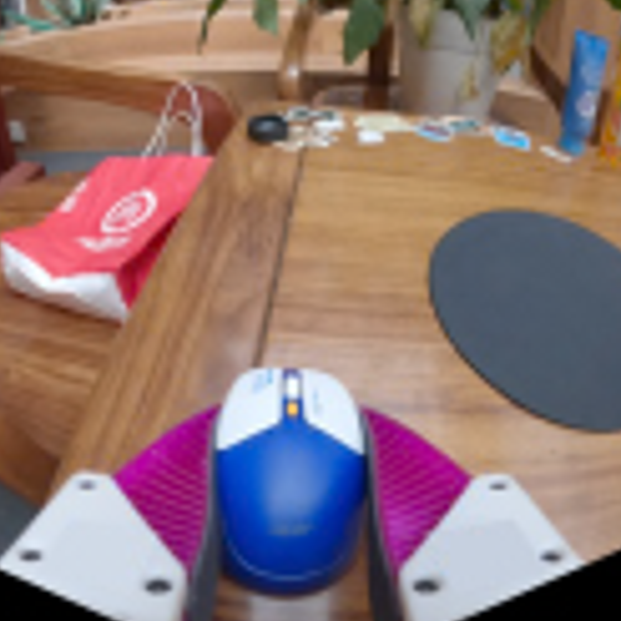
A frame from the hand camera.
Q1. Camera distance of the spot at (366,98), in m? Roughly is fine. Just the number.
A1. 1.06

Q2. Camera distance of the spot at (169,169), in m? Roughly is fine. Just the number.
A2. 0.58

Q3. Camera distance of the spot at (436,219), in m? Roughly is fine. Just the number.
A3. 0.34

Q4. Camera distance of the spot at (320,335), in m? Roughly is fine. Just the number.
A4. 0.25

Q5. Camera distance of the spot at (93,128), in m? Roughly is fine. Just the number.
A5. 1.53

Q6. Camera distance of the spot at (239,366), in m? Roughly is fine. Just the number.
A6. 0.23

